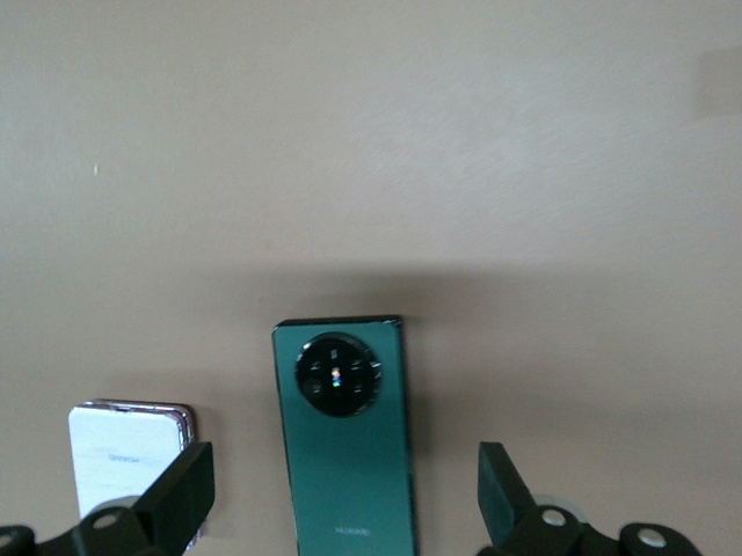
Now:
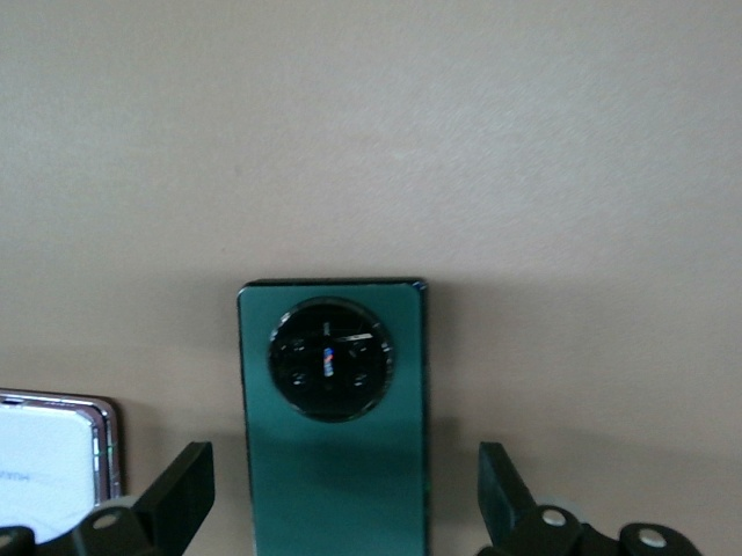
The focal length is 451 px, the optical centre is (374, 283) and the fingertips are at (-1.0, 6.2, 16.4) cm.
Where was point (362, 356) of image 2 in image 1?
[359, 372]
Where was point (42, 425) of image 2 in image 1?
[145, 425]
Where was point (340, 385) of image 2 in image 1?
[345, 392]
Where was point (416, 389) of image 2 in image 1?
[397, 395]
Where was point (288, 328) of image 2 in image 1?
[308, 354]
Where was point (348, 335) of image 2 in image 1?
[348, 359]
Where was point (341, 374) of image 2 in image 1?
[345, 385]
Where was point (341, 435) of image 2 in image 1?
[347, 426]
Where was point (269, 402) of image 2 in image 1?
[297, 404]
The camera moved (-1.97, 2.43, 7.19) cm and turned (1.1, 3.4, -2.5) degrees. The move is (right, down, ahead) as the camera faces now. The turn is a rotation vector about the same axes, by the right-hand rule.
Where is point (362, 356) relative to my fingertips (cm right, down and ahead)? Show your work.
In image 1: (359, 372)
Lens distortion: small
Without the rotation = (359, 372) rotated by (-1.1, -3.4, 2.5) degrees = (328, 380)
Parallax in x = 328 - 362 = -34 px
Pixels from centre = 328 - 374 = -46 px
Depth = (focal length * move right - pixels from centre * move ahead) / parallax = (451 * (-1.97) - (-46) * 7.19) / (-34) = (-888.47 - (-330.74)) / (-34) = -557.73 / (-34) = 16.4 cm
Right of the camera = (x - centre x) * depth / focal length = (362 - 374) * 16.4 / 451 = -0.4 cm
Down from the camera = (y - centre y) * depth / focal length = (356 - 283) * 16.4 / 451 = 2.7 cm
From the fingertips = (right, down, depth) - fingertips = (-0.4, 2.7, 16.4) - (-1.0, 6.2, 16.4) = (0.6, -3.5, 0.0) cm
Between the fingers? no
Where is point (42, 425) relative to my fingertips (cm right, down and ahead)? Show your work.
In image 1: (145, 425)
Lens distortion: small
Without the rotation = (145, 425) rotated by (-1.1, -3.4, 2.5) degrees = (102, 428)
Parallax in x = 102 - 42 = 60 px
Pixels from centre = 102 - 374 = -272 px
Depth = (focal length * move right - pixels from centre * move ahead) / parallax = (451 * (-1.97) - (-272) * 7.19) / 60 = (-888.47 - (-1955.68)) / 60 = 1067.21 / 60 = 17.8 cm
Right of the camera ~ -13.3 cm
Down from the camera ~ 5.7 cm
From the fingertips = (right, down, depth) - fingertips = (-13.3, 5.7, 17.8) - (-1.0, 6.2, 16.4) = (-12.3, -0.5, 1.4) cm
Between the fingers? no
